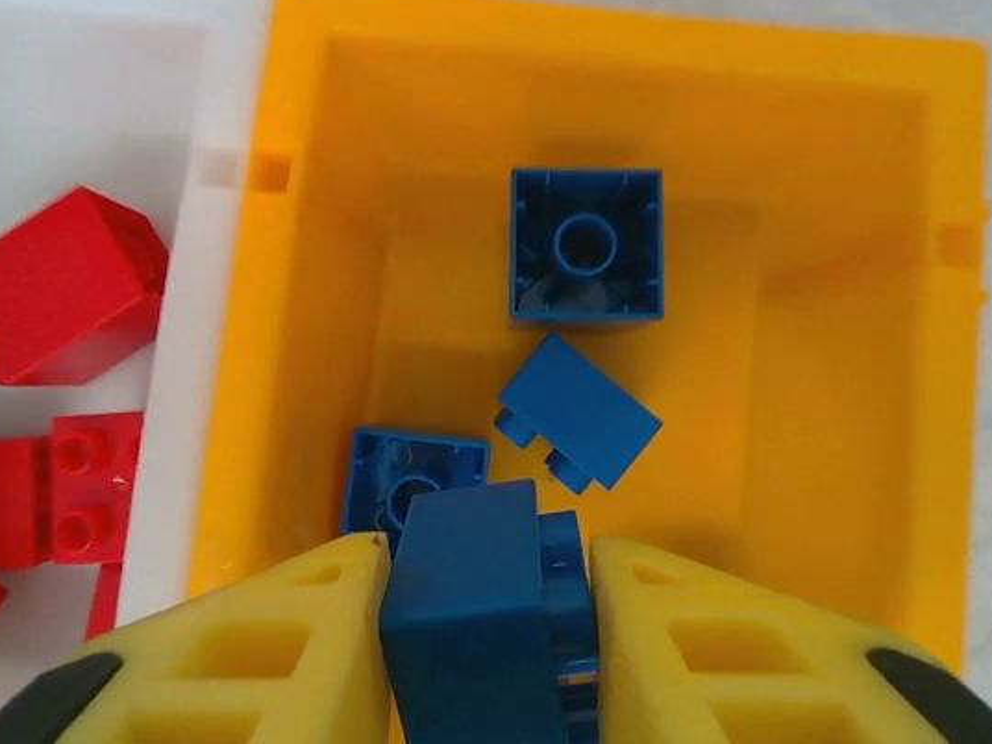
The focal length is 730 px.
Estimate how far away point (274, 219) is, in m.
0.12
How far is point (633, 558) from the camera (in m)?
0.08
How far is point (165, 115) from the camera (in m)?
0.18
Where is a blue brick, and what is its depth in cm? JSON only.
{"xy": [398, 465], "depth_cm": 16.9}
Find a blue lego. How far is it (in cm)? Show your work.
Position in the image: (558, 396)
Edges: (516, 373), (628, 465)
Apparent size = sqrt((628 - 516)**2 + (465 - 373)**2) = 145 px
Physical size ~ 3.1 cm
Distance from the camera = focal length * physical size / apparent size = 730 * 3.1 / 145 = 15.6 cm
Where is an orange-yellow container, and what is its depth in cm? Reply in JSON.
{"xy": [806, 372], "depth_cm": 15.5}
